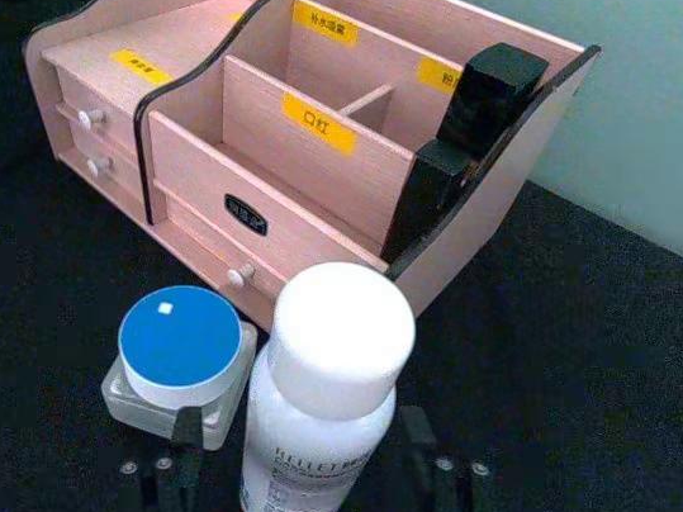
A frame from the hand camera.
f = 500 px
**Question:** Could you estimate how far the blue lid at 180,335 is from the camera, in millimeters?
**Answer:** 219 mm

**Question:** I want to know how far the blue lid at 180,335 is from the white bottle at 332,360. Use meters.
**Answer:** 0.118 m

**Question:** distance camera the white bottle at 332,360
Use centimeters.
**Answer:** 11.6 cm

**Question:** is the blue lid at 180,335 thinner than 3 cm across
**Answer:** Nope

